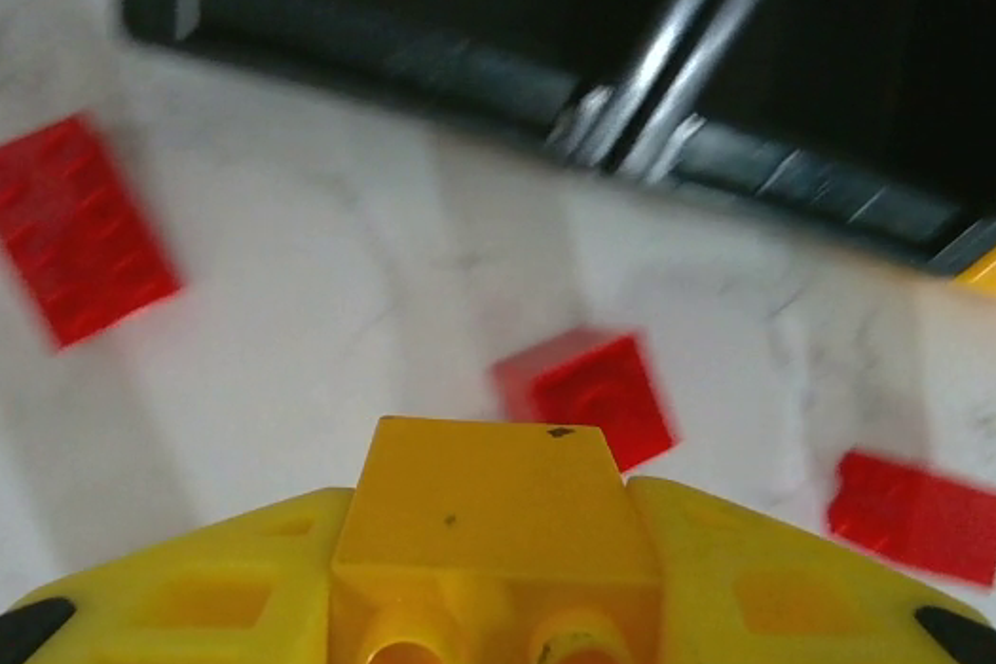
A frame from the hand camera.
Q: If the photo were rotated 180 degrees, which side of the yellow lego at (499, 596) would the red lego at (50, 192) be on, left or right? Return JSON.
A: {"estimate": "right"}
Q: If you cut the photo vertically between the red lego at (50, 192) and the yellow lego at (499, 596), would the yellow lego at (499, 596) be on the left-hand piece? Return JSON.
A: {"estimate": "no"}
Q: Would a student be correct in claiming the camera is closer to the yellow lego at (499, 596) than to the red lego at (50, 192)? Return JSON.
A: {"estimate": "yes"}
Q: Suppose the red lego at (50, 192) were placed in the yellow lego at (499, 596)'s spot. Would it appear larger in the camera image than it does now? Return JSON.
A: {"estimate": "yes"}
